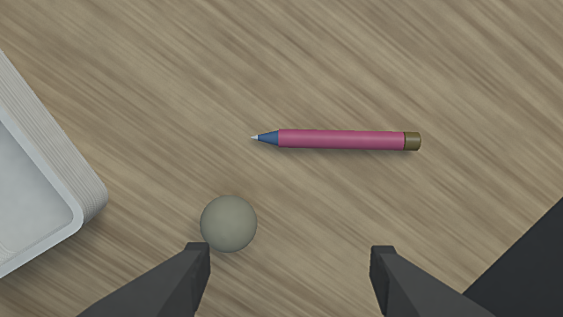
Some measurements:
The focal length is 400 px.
Is the marker at x=342, y=139 in excess of 40 cm from the lens?
Answer: no
I'd like the distance from the camera to the ball at x=228, y=224.
Answer: 26.1 cm
In this picture, how far from the camera is the spot at x=117, y=239?
Answer: 31.0 cm
Along the viewing direction, how far away is the spot at x=541, y=106?
Answer: 26.9 cm
